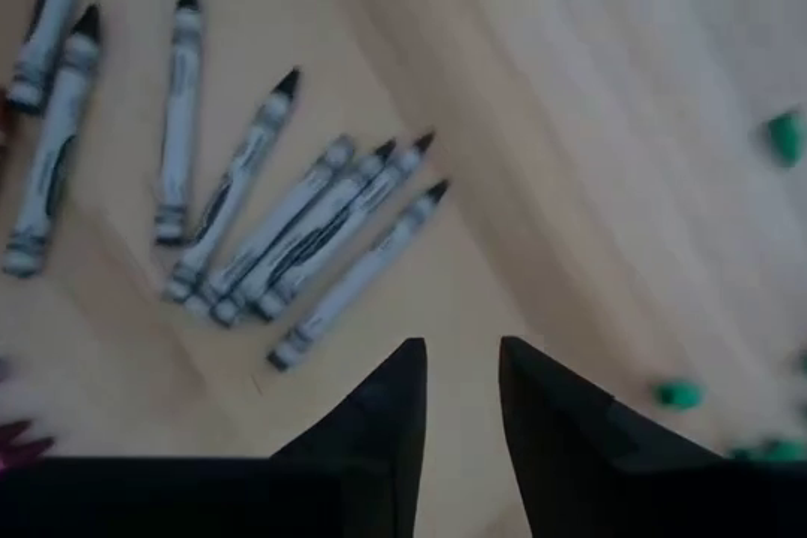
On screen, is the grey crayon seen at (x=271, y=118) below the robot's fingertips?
No.
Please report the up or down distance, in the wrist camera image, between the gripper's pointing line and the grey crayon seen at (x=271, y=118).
Up by 46 mm.
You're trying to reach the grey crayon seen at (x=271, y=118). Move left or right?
Left.
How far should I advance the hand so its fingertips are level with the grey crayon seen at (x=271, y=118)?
83 mm.
